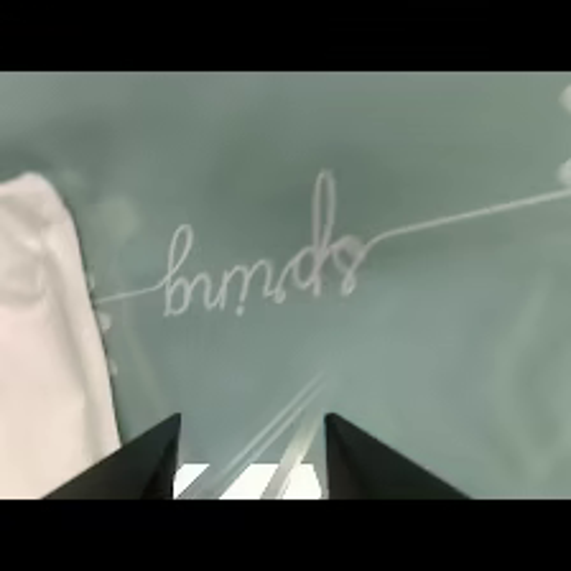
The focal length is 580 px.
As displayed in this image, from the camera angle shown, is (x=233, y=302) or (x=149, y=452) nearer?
(x=149, y=452)

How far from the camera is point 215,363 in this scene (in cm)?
26.6

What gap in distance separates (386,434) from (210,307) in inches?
3.60

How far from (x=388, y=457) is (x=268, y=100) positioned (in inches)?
5.29

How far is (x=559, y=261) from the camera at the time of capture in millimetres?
185

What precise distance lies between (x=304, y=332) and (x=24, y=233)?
15.5 centimetres

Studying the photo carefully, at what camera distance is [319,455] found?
0.256 metres

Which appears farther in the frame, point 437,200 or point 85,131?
point 85,131

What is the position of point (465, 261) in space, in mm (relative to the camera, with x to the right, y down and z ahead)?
(74, -19, 199)

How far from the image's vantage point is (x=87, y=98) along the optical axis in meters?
0.252

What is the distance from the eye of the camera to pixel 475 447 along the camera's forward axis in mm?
217

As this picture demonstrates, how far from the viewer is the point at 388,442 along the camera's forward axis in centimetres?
23.6

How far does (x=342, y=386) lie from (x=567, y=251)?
9.5 cm

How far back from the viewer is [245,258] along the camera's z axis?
0.240m

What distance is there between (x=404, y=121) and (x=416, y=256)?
0.046 m

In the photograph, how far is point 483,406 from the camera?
0.211m

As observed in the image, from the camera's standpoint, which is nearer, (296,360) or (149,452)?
(149,452)

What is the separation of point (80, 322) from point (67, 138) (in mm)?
90

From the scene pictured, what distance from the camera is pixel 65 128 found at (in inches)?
10.36

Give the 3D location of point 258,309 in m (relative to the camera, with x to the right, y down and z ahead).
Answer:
(0.005, -0.003, 0.245)

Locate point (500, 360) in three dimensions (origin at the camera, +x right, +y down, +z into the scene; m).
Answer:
(0.088, 0.015, 0.203)
